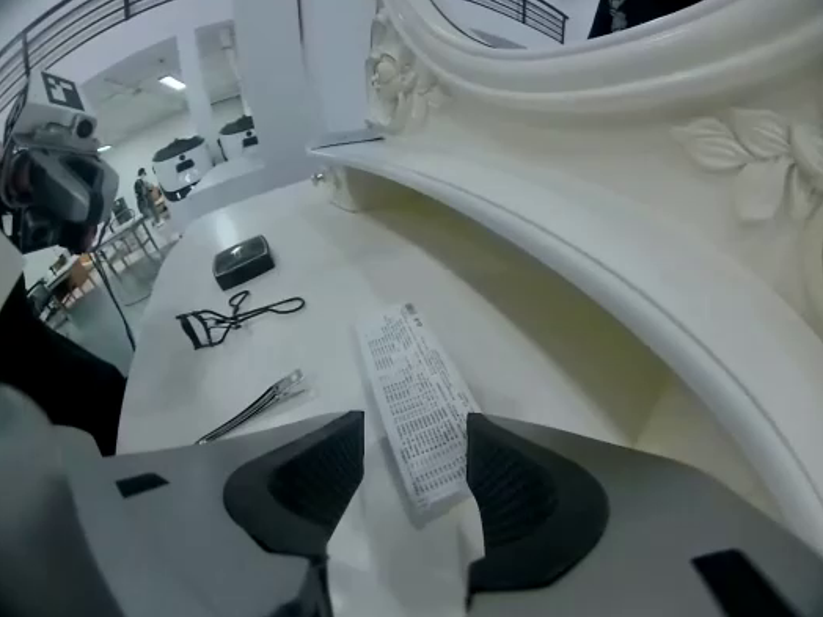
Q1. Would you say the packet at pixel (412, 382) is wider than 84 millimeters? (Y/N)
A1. N

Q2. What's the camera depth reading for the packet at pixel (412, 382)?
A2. 129 millimeters

